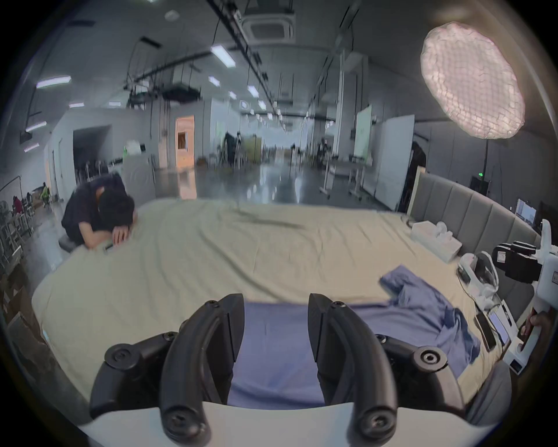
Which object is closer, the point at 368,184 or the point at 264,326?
the point at 264,326

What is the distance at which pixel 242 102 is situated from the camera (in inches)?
232.80

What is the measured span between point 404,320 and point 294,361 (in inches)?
12.01

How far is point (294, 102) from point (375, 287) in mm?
7730

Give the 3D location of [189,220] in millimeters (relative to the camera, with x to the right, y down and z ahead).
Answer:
(-445, -19, 743)

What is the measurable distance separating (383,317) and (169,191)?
401.3 centimetres

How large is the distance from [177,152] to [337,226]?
7.855 meters

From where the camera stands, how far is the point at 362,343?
0.050 metres

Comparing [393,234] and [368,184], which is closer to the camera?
[393,234]

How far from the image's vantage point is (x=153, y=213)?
0.799m

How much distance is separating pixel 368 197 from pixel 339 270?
11.714ft

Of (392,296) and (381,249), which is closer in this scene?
(392,296)

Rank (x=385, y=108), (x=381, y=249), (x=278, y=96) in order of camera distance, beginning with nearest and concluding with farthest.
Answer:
(x=381, y=249) → (x=385, y=108) → (x=278, y=96)

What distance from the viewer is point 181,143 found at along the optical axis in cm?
595.2

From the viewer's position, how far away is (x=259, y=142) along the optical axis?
6083 millimetres

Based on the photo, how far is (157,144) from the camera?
5.179 meters

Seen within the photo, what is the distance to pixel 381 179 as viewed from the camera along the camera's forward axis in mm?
3070

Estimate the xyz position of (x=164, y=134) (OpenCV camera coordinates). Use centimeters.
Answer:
(-500.6, -391.6, 541.7)

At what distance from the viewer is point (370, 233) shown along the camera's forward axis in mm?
735

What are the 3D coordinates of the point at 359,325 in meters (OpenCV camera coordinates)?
(0.037, 0.047, 0.061)

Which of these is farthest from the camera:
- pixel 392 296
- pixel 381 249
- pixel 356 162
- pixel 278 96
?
pixel 278 96

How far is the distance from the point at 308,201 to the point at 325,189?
0.955 metres

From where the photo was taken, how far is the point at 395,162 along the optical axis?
8.091ft
